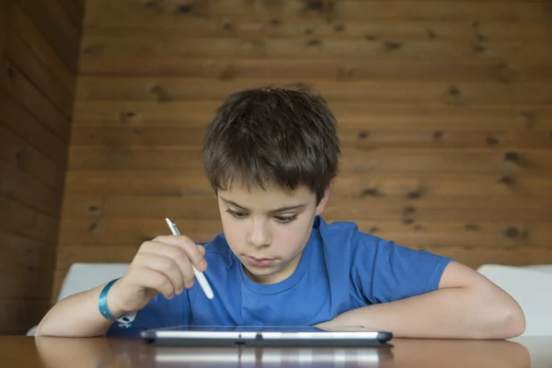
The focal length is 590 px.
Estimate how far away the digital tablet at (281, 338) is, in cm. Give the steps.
Edge pixels: (140, 337), (392, 337)
Physical size ≈ 28.1 cm
Size in the image = 392 - 140 = 252 px
Depth = focal length * physical size / size in the image = 590 * 28.1 / 252 = 65.8 cm
